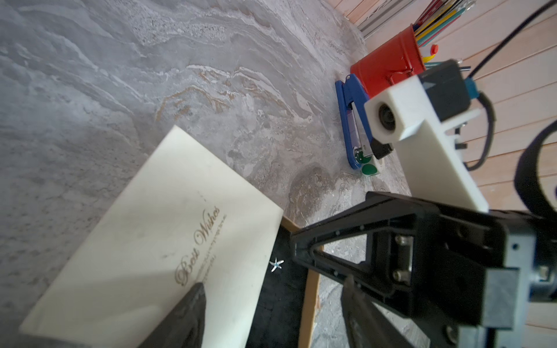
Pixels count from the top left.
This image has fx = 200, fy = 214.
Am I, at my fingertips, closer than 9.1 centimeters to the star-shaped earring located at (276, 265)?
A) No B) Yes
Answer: B) Yes
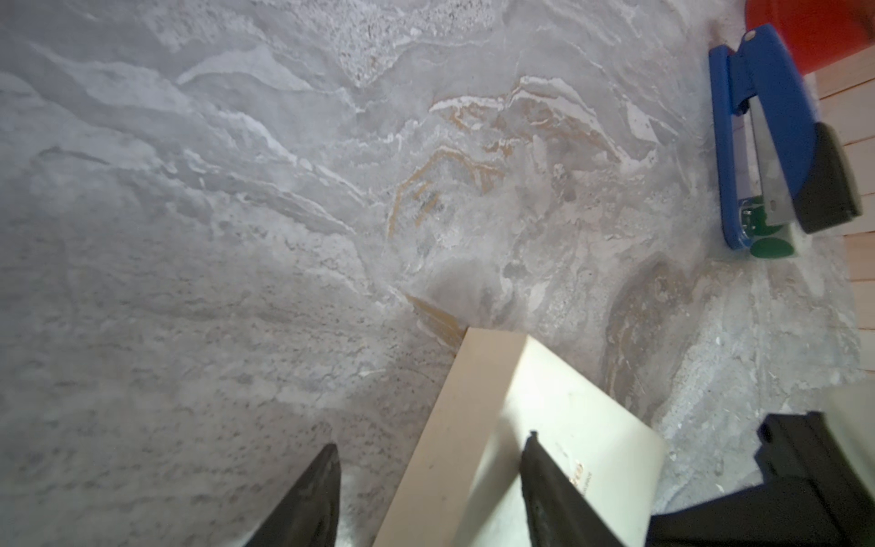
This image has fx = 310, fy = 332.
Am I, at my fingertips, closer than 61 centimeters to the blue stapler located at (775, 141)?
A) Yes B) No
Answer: A) Yes
